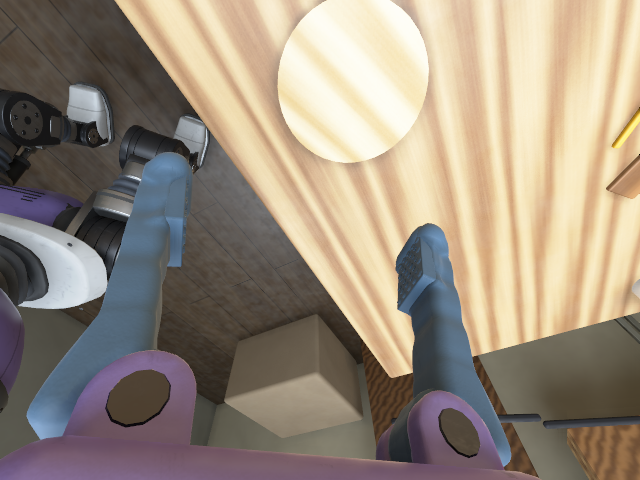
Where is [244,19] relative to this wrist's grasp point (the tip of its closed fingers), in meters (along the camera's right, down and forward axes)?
(-0.072, -0.217, 0.162)

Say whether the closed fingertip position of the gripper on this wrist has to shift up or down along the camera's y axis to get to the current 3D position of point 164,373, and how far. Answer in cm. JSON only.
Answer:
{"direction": "down", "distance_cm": 3.6}

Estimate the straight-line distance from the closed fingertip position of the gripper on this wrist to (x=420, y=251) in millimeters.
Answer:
53

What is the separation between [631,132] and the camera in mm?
375

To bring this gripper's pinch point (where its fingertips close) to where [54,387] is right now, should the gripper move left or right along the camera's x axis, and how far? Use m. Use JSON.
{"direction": "left", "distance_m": 0.039}

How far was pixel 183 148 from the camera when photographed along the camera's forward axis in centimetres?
79.5

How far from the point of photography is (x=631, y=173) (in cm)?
40.2

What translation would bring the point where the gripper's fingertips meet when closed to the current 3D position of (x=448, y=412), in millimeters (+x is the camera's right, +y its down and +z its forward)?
(35, 50, -71)

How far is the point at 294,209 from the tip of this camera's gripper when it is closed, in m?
0.302

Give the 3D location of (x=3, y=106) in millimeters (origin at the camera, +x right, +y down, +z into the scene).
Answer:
(-703, -297, 636)

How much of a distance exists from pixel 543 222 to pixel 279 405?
1554 millimetres

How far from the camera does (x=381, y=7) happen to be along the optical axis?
282 millimetres

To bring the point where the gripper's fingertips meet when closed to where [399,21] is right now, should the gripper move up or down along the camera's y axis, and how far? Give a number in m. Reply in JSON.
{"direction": "up", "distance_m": 0.209}

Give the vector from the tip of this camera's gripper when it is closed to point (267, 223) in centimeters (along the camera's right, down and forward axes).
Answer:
(-23.3, -6.4, 117.0)

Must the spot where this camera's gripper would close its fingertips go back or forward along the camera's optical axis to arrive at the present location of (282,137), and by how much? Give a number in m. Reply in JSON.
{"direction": "forward", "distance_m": 0.234}

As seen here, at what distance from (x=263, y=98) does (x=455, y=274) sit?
431 mm

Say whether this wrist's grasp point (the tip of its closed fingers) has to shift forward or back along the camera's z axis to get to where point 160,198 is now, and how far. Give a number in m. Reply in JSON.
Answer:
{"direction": "back", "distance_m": 0.040}

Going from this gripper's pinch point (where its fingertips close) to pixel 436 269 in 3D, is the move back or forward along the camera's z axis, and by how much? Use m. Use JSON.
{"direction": "back", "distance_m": 0.021}

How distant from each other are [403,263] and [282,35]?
295 millimetres

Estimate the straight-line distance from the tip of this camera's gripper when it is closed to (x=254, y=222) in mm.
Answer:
1203
